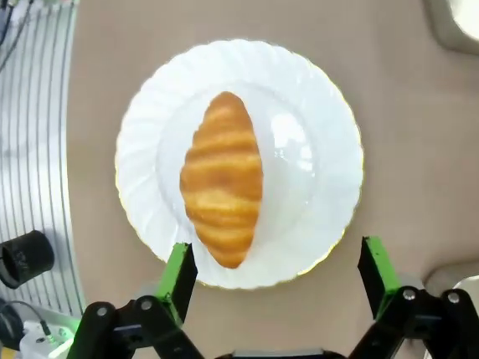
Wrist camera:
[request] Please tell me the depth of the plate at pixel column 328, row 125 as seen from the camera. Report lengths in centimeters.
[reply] 25.4 centimeters
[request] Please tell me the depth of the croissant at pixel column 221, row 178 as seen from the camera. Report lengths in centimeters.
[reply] 22.2 centimeters
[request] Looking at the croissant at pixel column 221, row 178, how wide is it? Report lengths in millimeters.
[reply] 65 millimeters
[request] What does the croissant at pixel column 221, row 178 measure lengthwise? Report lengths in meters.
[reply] 0.142 meters
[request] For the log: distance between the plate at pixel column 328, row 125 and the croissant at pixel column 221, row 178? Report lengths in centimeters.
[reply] 10.2 centimeters
